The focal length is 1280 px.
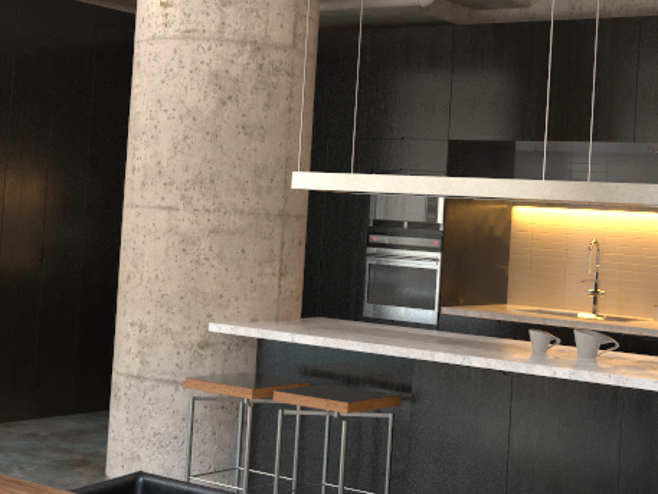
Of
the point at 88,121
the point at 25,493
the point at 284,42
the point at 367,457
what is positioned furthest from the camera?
the point at 88,121

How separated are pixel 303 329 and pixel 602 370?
6.01ft

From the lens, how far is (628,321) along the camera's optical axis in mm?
8884

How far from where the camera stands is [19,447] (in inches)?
322

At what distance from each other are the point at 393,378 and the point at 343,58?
12.8 ft

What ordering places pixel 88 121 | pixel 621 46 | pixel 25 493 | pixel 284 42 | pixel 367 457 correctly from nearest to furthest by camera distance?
pixel 25 493 → pixel 367 457 → pixel 284 42 → pixel 621 46 → pixel 88 121

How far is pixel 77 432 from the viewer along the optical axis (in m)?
8.80

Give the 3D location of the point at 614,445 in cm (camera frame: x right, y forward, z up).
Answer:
(123, 553, -86)

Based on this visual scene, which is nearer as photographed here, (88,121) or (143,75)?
(143,75)

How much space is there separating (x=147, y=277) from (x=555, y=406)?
2562 millimetres

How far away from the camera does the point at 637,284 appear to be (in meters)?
9.46

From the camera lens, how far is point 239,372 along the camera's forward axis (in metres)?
7.15

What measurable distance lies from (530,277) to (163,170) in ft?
12.7

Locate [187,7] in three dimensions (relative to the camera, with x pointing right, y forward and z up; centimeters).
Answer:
(-79, 708, 133)

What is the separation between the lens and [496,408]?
19.3ft

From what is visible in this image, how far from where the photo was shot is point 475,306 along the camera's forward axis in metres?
9.68

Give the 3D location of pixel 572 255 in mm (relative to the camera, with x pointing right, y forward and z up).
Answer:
(1873, 9783, -65)

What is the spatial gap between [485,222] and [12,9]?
12.5 feet

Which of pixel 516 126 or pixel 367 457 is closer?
pixel 367 457

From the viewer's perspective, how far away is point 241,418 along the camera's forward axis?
6.89 m

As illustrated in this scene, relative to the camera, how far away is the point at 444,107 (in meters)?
9.31

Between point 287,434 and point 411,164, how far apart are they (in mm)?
3045

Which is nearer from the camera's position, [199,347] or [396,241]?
[199,347]
